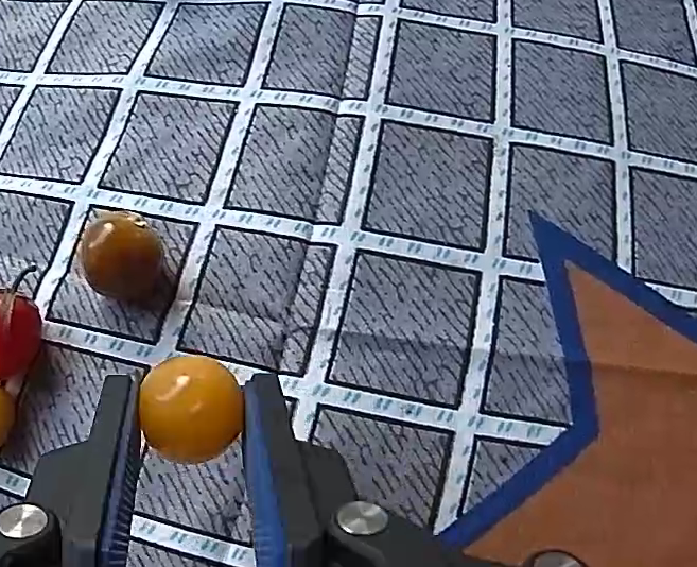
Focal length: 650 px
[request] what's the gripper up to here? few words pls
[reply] picking up a small round fruit
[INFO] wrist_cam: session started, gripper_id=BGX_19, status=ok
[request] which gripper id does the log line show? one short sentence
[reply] The gripper id in the log is BGX_19.
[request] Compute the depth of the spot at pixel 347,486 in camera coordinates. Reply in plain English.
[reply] The range from the camera to the spot at pixel 347,486 is 9.5 centimetres.
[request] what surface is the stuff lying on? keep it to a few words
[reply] a patterned fabric cloth
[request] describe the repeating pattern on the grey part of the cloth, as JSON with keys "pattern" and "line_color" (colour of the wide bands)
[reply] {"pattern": "grid of squares", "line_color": "white"}
